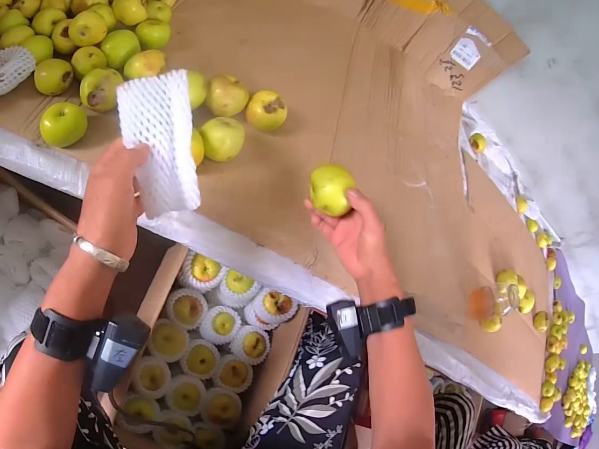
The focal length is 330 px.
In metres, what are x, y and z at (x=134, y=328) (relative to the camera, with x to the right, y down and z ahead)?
(-0.122, 0.078, 0.217)

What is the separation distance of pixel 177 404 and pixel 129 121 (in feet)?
1.685

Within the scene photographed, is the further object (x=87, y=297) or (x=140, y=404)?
(x=140, y=404)

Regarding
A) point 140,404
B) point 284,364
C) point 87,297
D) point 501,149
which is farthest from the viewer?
point 501,149

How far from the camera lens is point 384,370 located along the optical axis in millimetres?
345

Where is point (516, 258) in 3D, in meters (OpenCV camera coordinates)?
(0.704, 0.076, 0.881)

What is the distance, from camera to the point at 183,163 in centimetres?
26.7

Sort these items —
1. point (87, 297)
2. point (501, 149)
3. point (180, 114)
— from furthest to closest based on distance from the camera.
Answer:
1. point (501, 149)
2. point (180, 114)
3. point (87, 297)

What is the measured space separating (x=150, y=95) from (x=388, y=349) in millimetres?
354

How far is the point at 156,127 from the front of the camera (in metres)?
0.252

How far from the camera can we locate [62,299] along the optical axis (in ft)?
0.616

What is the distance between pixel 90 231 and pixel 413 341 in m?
0.345

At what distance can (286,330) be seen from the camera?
2.112ft

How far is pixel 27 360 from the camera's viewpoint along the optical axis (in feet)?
0.560

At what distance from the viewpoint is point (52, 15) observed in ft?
1.130

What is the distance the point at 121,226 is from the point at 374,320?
28.7 centimetres

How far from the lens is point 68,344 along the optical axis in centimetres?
18.5

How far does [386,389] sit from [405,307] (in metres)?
0.095

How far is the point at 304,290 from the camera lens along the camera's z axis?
44.4cm

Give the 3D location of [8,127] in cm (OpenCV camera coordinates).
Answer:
(-37.1, -15.0, 30.0)

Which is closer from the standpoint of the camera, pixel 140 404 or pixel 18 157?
pixel 18 157

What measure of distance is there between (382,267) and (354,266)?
0.037m
